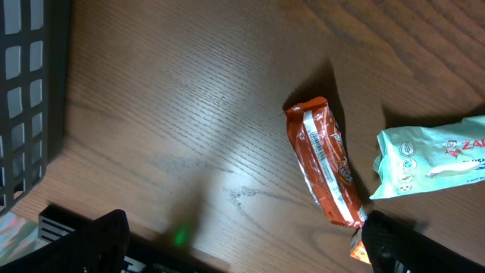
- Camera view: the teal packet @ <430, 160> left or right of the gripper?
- Pretty sure it's right.
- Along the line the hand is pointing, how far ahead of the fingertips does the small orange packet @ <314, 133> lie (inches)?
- Around 5.6in to go.
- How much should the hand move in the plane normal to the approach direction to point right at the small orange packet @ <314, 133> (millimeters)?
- Shift 67mm to the right and 27mm down.
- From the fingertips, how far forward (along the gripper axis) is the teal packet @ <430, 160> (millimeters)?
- Around 114mm to go.
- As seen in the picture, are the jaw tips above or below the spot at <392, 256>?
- The jaw tips appear above the spot at <392, 256> in the picture.
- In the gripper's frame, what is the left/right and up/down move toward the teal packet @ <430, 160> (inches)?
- Shift 6.5in to the right and 1.6in down.
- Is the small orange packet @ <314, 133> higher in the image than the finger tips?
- Yes.
